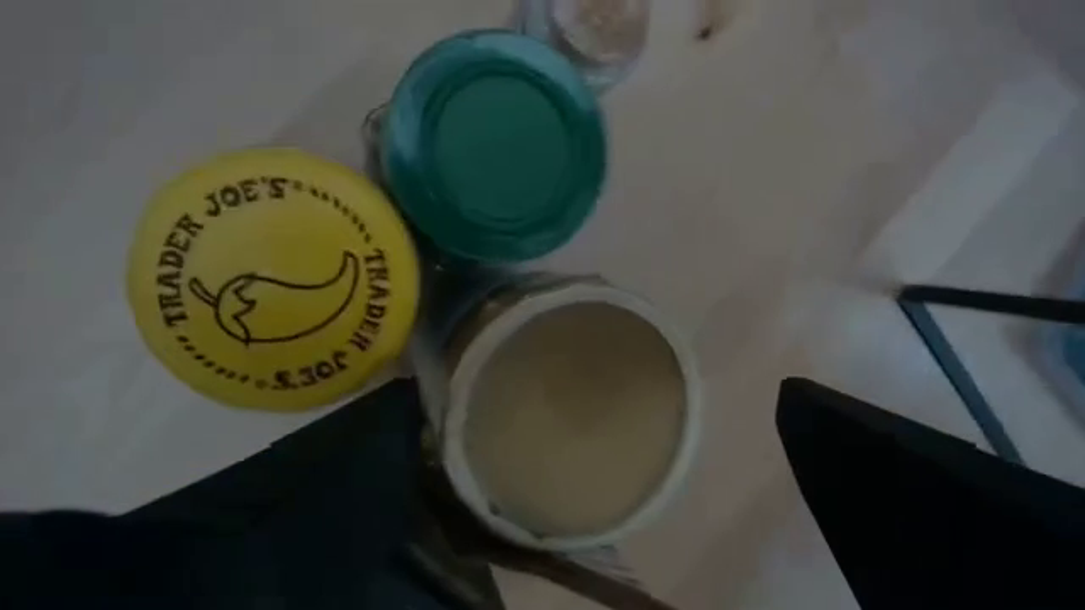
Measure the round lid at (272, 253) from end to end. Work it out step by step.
True size ≈ 4.7 cm
Edges: (272, 149), (272, 409)
Size in pixels = 409 - 149 = 260 px
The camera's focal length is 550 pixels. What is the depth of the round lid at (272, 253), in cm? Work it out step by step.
Depth = focal length * true size / size in pixels = 550 * 4.7 / 260 = 9.9 cm
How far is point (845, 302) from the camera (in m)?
0.276
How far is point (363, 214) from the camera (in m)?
0.100
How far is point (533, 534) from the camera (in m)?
0.112
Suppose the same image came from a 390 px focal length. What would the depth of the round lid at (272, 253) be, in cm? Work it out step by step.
Depth = focal length * true size / size in pixels = 390 * 4.7 / 260 = 7.0 cm
